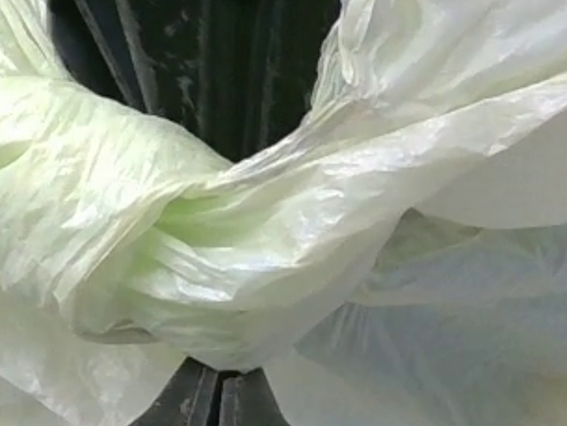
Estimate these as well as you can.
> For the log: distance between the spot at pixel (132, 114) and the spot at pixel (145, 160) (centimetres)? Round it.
1
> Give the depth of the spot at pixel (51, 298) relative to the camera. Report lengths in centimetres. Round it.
11
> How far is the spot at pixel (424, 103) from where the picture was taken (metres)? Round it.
0.12
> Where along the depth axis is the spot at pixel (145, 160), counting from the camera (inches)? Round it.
5
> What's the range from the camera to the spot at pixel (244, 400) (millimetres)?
113
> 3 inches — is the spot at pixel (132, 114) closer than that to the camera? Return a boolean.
False
